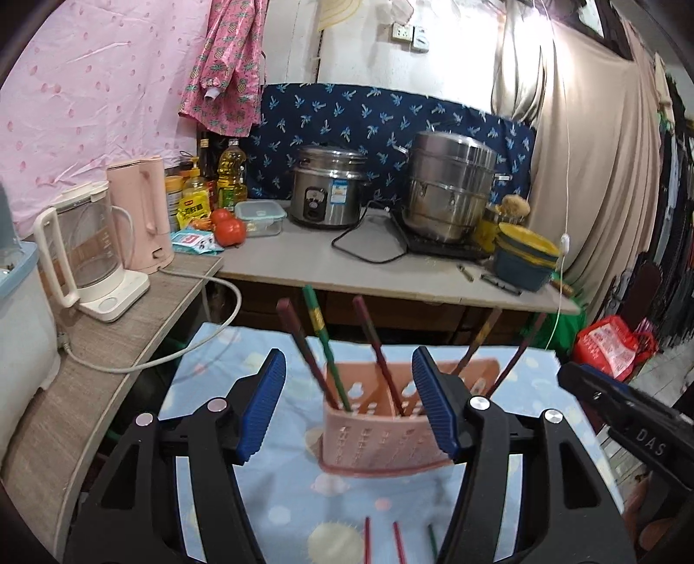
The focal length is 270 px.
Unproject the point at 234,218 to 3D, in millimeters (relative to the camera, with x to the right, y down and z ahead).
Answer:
(-313, -177, 683)

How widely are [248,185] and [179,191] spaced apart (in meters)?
0.48

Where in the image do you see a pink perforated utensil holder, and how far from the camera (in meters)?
(377, 427), 0.197 meters

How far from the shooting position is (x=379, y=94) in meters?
0.85

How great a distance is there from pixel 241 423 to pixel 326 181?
77.4 cm

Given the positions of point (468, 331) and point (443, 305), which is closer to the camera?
point (443, 305)

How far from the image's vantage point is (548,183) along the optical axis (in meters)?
0.82

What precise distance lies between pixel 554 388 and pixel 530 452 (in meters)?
0.51

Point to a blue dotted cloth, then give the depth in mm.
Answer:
(282,490), 231 mm

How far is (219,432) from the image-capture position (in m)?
0.06

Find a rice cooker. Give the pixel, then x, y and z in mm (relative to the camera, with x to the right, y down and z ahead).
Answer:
[328,191], at (-58, -273, 774)

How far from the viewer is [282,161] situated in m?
1.02

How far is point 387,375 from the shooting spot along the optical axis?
243mm

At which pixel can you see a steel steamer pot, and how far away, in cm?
(451, 185), 67.3 cm

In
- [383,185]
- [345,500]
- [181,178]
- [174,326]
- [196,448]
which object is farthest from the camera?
[383,185]

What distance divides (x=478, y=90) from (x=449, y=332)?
1.09m

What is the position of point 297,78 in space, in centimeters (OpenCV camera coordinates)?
(-21.7, -88.0, 89.6)

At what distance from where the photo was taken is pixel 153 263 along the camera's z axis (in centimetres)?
46.2

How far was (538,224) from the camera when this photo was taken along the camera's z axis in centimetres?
91.2

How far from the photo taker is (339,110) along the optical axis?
887mm

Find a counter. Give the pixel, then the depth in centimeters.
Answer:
[347, 264], 66.8 centimeters

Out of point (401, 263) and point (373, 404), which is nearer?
point (373, 404)
